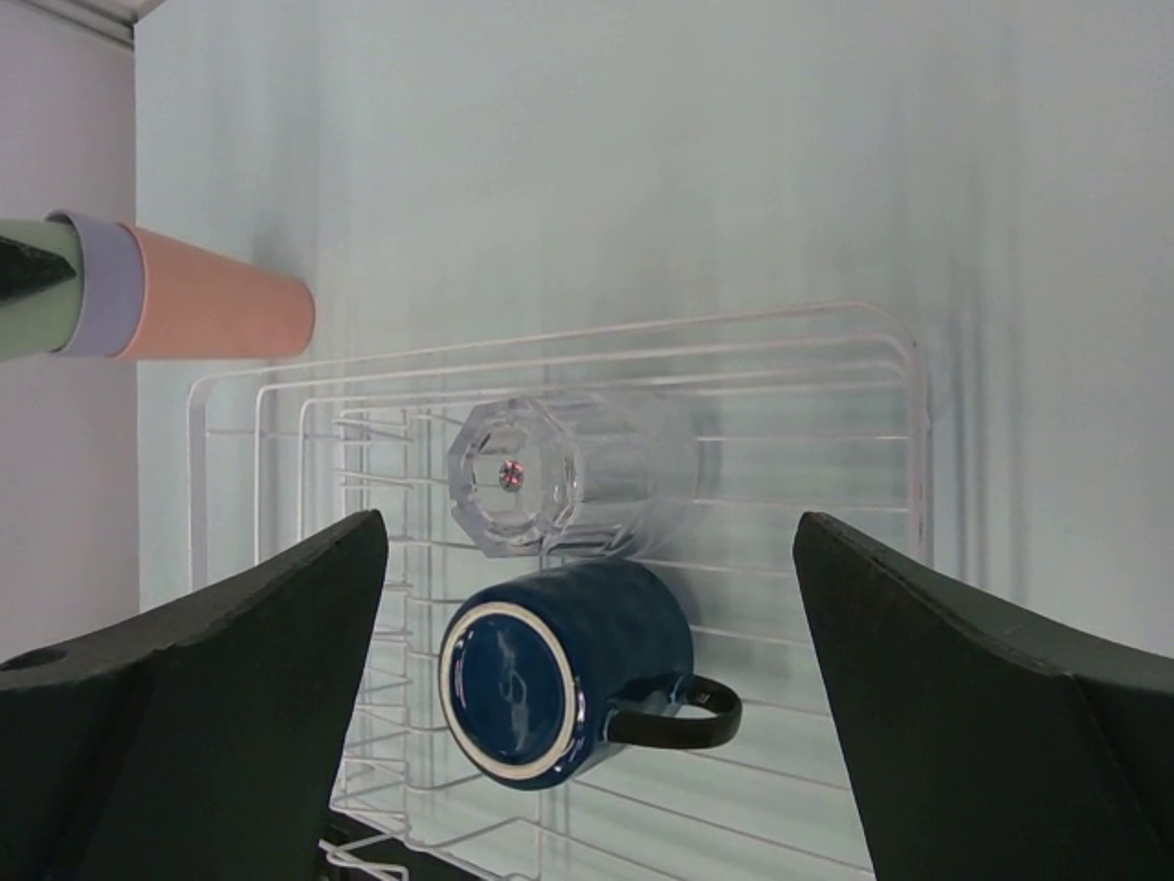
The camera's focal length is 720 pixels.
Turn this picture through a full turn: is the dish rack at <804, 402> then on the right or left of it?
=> right
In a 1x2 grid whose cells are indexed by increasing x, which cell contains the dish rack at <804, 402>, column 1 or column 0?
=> column 1
